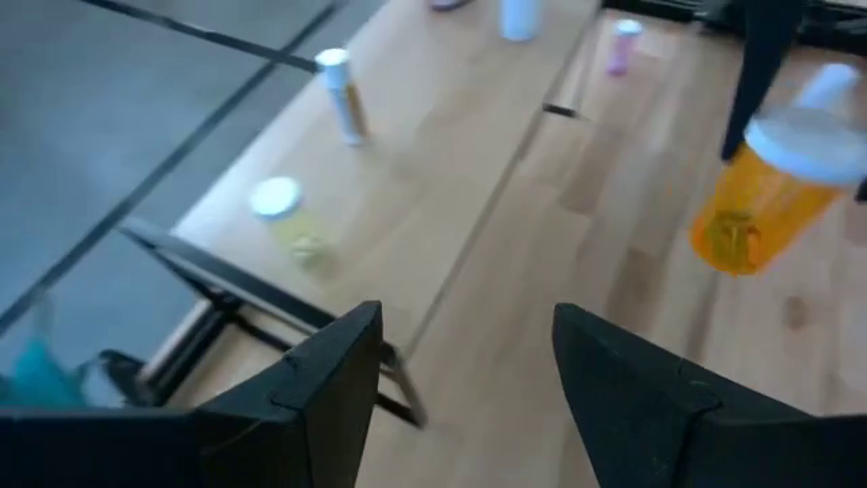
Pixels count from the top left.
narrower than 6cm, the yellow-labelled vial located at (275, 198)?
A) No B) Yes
B
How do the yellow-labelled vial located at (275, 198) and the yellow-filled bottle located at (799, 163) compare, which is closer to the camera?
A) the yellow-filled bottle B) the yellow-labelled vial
A
